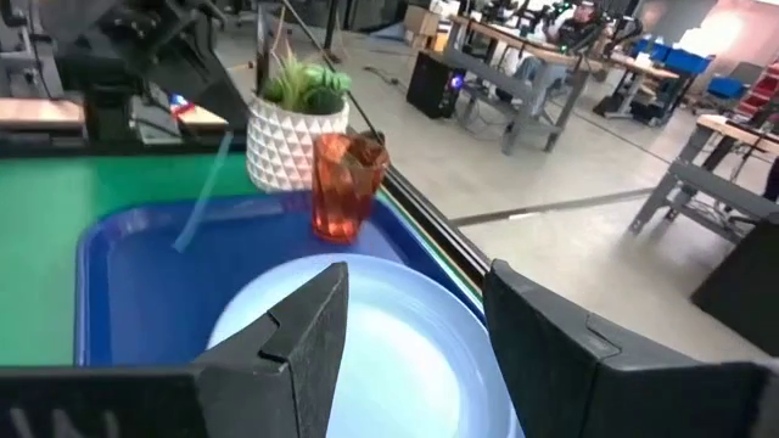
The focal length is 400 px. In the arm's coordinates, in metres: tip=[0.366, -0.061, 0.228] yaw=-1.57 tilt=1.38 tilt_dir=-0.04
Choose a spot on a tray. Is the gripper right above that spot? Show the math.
Tray: at (155, 292)
Going straight down, the gripper lands: below the picture
Gap right in the picture ≈ -0.185 m
Gap up in the picture ≈ 0.190 m
Picture right, in the arm's axes = (cos(yaw), sin(yaw)) = (cos(-1.57), sin(-1.57)) = (0.001, -1.000)
Picture up, in the arm's axes = (-sin(yaw), cos(yaw)) = (1.000, 0.001)
Move = gap right · picture right + gap up · picture up = -0.185 · (0.001, -1.000) + 0.190 · (1.000, 0.001) = (0.190, 0.185) m
Target = tip + move = (0.366, -0.061) + (0.190, 0.185) = (0.556, 0.124) m
Distance to move = √(0.190² + 0.185²) = 0.265 m
Lined up (within 0.02 m)? 0.265 ≥ 0.02, so no
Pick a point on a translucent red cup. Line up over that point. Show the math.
Translucent red cup: at (349, 156)
Going straight down, the gripper lands: below the picture
Gap right in the picture ≈ -0.033 m
Gap up in the picture ≈ 0.363 m
Picture right, in the arm's axes = (cos(yaw), sin(yaw)) = (cos(-1.57), sin(-1.57)) = (0.001, -1.000)
Picture up, in the arm's axes = (-sin(yaw), cos(yaw)) = (1.000, 0.001)
Move = gap right · picture right + gap up · picture up = -0.033 · (0.001, -1.000) + 0.363 · (1.000, 0.001) = (0.363, 0.033) m
Target = tip + move = (0.366, -0.061) + (0.363, 0.033) = (0.729, -0.028) m
Distance to move = √(0.363² + 0.033²) = 0.364 m
Lined up to begin with (within 0.02 m)? 0.364 ≥ 0.02, so no
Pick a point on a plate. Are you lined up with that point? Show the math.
Plate: at (420, 387)
Going straight down, the gripper lands: below the picture
Gap right in the picture ≈ 0.068 m
Gap up in the picture ≈ 0.133 m
Picture right, in the arm's axes = (cos(yaw), sin(yaw)) = (cos(-1.57), sin(-1.57)) = (0.001, -1.000)
Picture up, in the arm's axes = (-sin(yaw), cos(yaw)) = (1.000, 0.001)
Move = gap right · picture right + gap up · picture up = 0.068 · (0.001, -1.000) + 0.133 · (1.000, 0.001) = (0.133, -0.068) m
Target = tip + move = (0.366, -0.061) + (0.133, -0.068) = (0.499, -0.129) m
Distance to move = √(0.133² + (-0.068)²) = 0.149 m
Lined up (within 0.02 m)? 0.149 ≥ 0.02, so no
